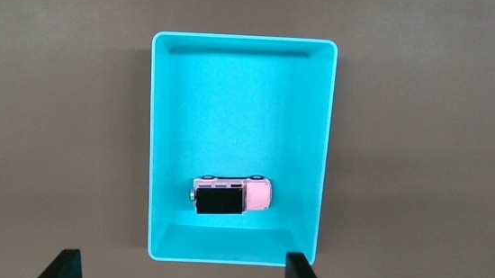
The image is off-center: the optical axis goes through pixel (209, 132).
Q1. Roughly where is the pink jeep toy relative to the camera, in centimeters? Use x right, y down, z forward for the axes and give x, y, z.
A1. (1.1, 9.5, 53.5)

